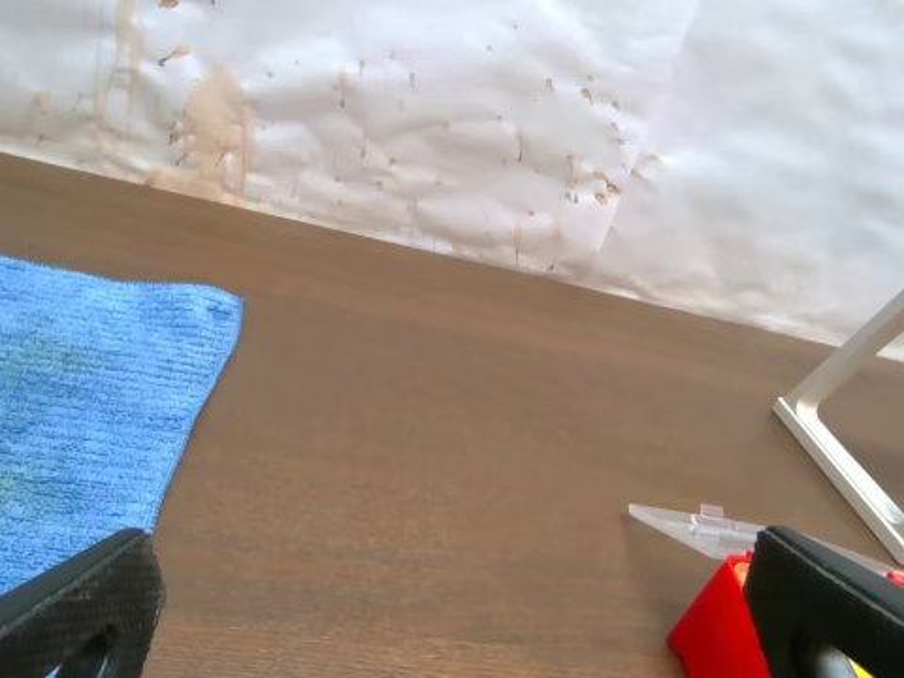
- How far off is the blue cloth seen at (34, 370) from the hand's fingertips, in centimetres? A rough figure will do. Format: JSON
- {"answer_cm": 32}
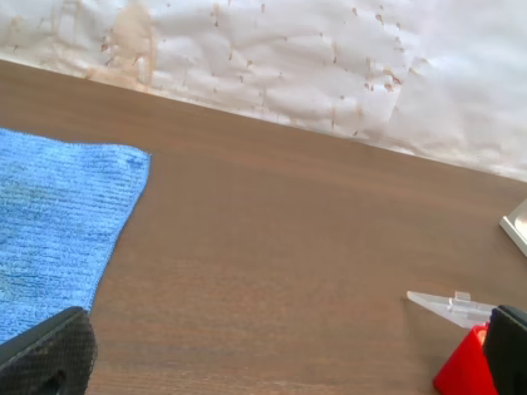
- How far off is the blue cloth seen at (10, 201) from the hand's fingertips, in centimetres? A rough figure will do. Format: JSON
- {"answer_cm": 32}
